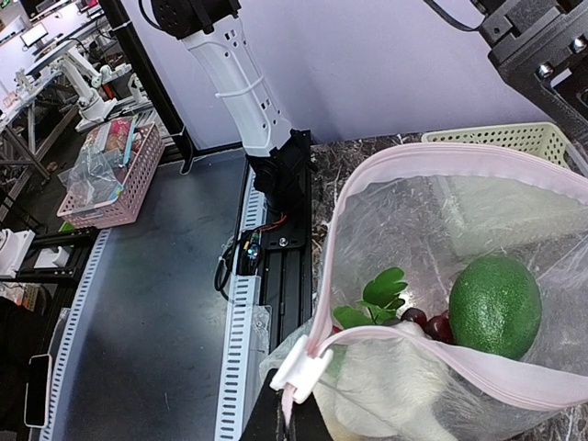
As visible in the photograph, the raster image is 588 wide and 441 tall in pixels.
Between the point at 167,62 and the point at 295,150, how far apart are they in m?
0.357

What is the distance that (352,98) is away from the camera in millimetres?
616

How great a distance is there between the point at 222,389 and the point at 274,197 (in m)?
0.307

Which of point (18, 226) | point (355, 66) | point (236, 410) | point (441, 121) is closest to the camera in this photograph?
point (236, 410)

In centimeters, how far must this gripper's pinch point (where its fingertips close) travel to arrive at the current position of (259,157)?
37.6

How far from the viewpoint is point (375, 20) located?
18.83 inches

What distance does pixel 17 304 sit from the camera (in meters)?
0.583

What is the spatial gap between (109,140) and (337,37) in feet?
1.810

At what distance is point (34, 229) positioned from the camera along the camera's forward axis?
205.4cm

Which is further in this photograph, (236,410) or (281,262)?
(281,262)

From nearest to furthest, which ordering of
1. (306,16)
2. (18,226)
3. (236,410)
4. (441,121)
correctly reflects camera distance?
(236,410) → (306,16) → (441,121) → (18,226)

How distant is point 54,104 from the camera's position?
9.622ft

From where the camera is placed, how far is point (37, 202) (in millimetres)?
2348

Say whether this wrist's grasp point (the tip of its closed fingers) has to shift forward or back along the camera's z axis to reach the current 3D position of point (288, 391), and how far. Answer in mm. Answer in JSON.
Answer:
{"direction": "back", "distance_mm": 17}

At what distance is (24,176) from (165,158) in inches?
116.37

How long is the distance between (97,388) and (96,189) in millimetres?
393

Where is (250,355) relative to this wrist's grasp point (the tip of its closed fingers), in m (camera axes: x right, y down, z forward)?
(-0.049, 0.135, 0.318)

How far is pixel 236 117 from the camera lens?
40.5 cm

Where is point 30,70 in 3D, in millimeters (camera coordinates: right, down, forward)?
(-701, -415, 599)

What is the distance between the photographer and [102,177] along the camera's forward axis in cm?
57.5

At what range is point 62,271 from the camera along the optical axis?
1.914ft

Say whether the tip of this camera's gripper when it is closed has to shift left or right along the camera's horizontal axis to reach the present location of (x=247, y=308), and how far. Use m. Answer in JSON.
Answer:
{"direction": "left", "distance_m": 0.057}

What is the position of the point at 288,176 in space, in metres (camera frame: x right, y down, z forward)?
(0.004, -0.065, 0.462)

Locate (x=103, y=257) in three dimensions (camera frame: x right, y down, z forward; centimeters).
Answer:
(-39.5, 7.9, 60.4)

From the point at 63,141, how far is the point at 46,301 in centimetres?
337.4

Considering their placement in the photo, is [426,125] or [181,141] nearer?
[426,125]

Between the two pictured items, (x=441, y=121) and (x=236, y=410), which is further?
(x=441, y=121)
